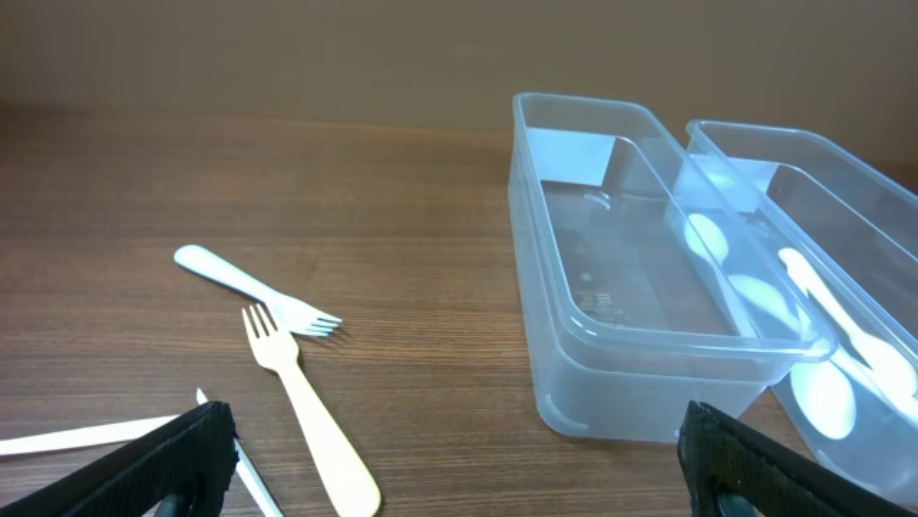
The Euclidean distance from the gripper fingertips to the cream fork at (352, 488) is 171 mm.
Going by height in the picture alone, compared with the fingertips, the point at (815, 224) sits higher.
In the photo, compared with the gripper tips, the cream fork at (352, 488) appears lower.
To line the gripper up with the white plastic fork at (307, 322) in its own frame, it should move 104 mm left and 107 mm down.
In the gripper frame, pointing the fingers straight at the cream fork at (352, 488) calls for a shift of 54 mm left and 135 mm down.
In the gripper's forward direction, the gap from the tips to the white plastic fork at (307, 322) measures 197 mm.
